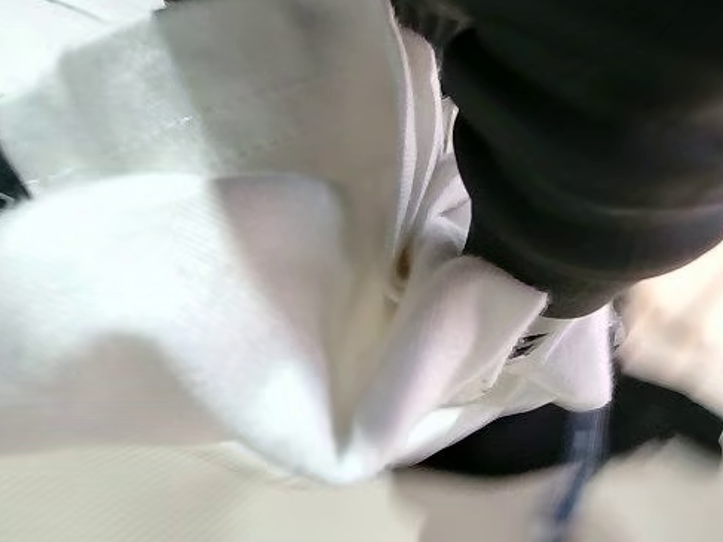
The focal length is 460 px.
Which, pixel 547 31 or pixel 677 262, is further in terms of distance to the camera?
pixel 677 262

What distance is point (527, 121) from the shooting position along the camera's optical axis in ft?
0.208

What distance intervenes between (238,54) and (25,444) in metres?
0.077

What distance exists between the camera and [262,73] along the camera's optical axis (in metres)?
0.074

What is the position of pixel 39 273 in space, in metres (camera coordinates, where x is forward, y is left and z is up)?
(0.070, 0.047, 0.000)

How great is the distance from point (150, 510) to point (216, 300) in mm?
118

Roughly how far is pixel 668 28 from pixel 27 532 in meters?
0.191

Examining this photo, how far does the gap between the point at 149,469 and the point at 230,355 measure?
11.7 centimetres

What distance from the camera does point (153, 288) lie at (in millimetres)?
84

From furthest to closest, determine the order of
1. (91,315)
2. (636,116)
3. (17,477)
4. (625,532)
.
(625,532) → (17,477) → (91,315) → (636,116)

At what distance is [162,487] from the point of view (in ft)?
0.550

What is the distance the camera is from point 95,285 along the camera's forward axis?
0.082m

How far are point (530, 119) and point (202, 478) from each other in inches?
6.77

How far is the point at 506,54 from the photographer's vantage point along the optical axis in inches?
2.38

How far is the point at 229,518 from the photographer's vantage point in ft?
0.551

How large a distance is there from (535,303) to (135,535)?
151 millimetres

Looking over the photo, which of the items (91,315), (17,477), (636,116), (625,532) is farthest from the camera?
(625,532)

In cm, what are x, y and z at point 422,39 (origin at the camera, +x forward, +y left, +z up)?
(7.5, -1.0, 3.7)

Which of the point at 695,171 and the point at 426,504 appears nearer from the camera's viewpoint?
the point at 695,171

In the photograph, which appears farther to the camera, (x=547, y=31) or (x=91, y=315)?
(x=91, y=315)

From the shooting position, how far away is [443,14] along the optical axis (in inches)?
2.46

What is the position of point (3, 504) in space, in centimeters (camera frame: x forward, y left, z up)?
(14.3, 11.0, -7.2)

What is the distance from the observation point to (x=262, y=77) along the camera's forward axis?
0.243 feet
